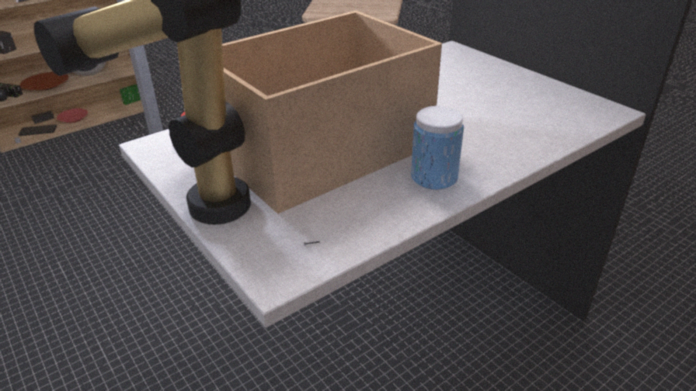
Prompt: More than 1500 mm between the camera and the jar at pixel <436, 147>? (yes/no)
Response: No.

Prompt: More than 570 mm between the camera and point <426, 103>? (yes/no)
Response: Yes.

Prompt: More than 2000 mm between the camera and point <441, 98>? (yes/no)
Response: No.

